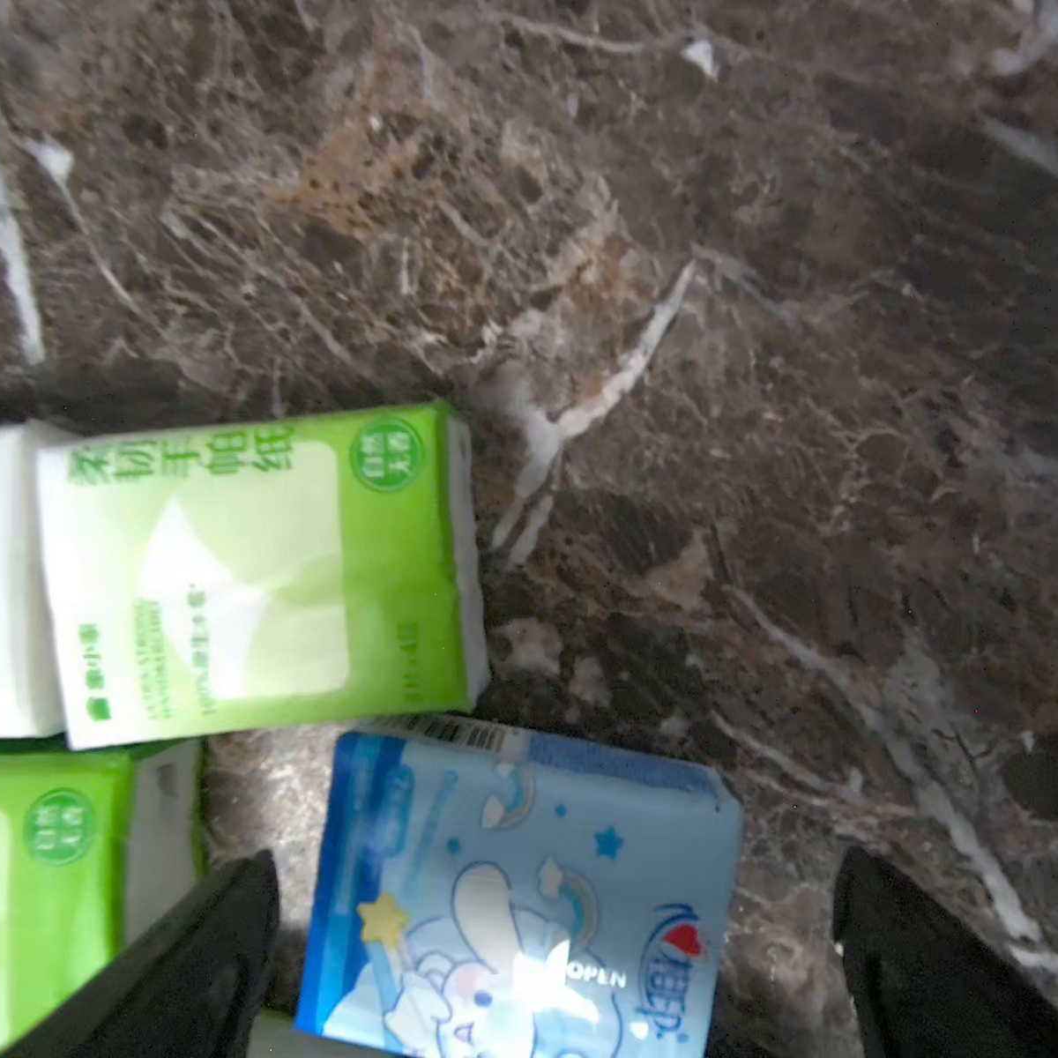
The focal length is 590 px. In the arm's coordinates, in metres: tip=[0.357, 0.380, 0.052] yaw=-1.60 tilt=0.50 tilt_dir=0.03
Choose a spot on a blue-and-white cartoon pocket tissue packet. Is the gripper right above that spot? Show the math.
Blue-and-white cartoon pocket tissue packet: at (525, 879)
Spot straight below the gripper: (553, 861)
Offset right in the image ≈ -0.005 m
Offset up in the image ≈ -0.003 m
Image right, in the arm's axes = (cos(yaw), sin(yaw)) = (cos(-1.60), sin(-1.60)) = (-0.029, -1.000)
Image up, in the arm's axes = (-sin(yaw), cos(yaw)) = (1.000, -0.029)
Move = offset right × image right + offset up × image up = -0.005 × (-0.029, -1.000) + (-0.003) × (1.000, -0.029) = (-0.003, 0.005) m
Goal = tip + move = (0.357, 0.380) + (-0.003, 0.005) = (0.354, 0.385) m
Length of the move = √((-0.003)² + 0.005²) = 0.006 m
Lined up (within 0.02 m)? 0.006 < 0.02, so yes
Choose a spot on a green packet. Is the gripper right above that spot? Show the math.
Green packet: at (266, 575)
Spot straight below the gripper: (553, 861)
Offset right in the image ≈ -0.048 m
Offset up in the image ≈ 0.046 m
Image right, in the arm's axes = (cos(yaw), sin(yaw)) = (cos(-1.60), sin(-1.60)) = (-0.029, -1.000)
Image up, in the arm's axes = (-sin(yaw), cos(yaw)) = (1.000, -0.029)
Move = offset right × image right + offset up × image up = -0.048 × (-0.029, -1.000) + 0.046 × (1.000, -0.029) = (0.047, 0.047) m
Goal = tip + move = (0.357, 0.380) + (0.047, 0.047) = (0.404, 0.427) m
Length of the move = √(0.047² + 0.047²) = 0.066 m
Lined up (within 0.02 m)? 0.066 ≥ 0.02, so no
